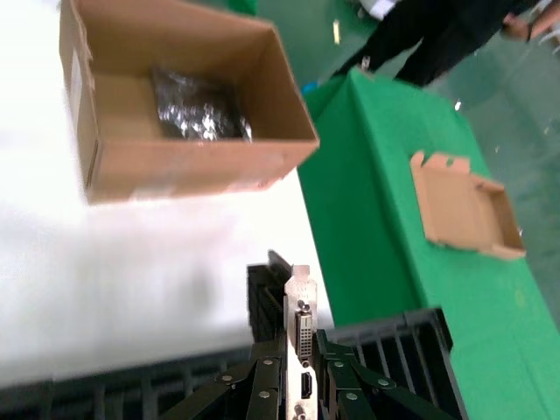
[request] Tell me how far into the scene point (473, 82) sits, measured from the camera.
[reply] 3.873 metres.
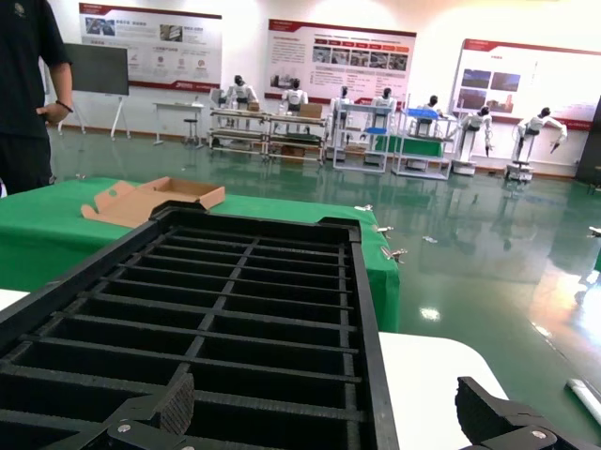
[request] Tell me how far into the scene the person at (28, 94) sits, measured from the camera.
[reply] 1.501 metres.
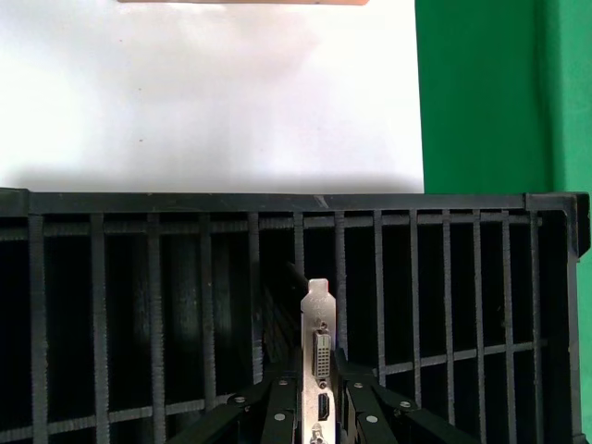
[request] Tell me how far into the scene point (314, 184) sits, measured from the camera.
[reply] 0.447 metres.
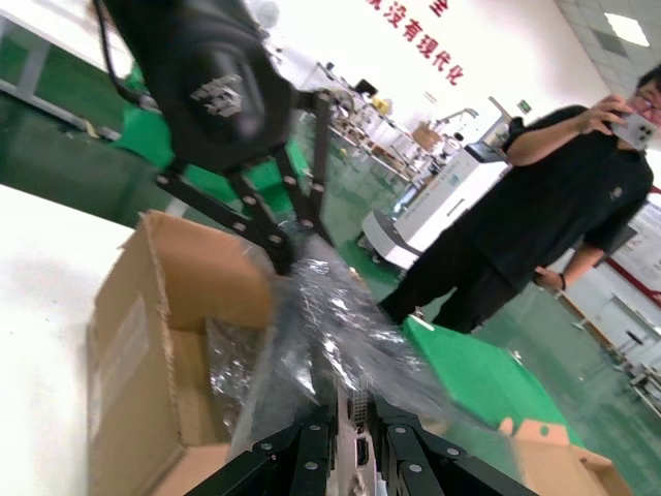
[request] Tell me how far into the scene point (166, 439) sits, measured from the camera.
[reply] 0.255 metres.
